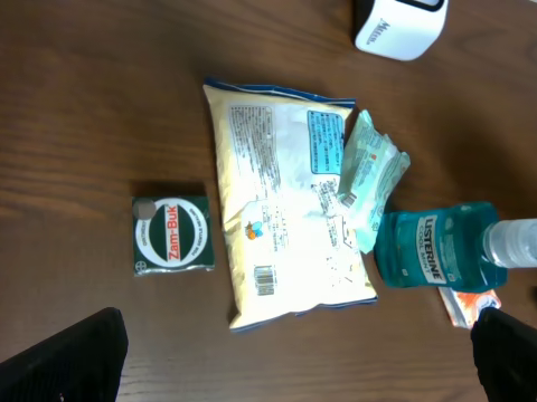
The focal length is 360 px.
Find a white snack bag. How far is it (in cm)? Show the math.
Location: (291, 245)
Edge pixels: (278, 87), (303, 310)
Size in pixels = √((303 − 278)² + (310 − 87)²) = 224 px
Real size ≈ 19.4 cm
Depth = focal length × real size / size in pixels = 360 × 19.4 / 224 = 31.2 cm
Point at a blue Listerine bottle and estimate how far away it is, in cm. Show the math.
Location: (451, 247)
Edge pixels: (466, 203), (466, 292)
Size in pixels = 292 − 203 = 89 px
Real size ≈ 6.9 cm
Depth = focal length × real size / size in pixels = 360 × 6.9 / 89 = 27.9 cm
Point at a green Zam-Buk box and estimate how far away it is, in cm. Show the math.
Location: (172, 218)
Edge pixels: (134, 236), (210, 233)
Size in pixels = √((210 − 134)² + (236 − 233)²) = 76 px
Real size ≈ 5.8 cm
Depth = focal length × real size / size in pixels = 360 × 5.8 / 76 = 27.5 cm
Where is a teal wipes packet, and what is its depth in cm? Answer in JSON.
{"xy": [376, 163], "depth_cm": 36.1}
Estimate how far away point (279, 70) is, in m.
0.377
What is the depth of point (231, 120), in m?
0.297
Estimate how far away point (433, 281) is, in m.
0.309
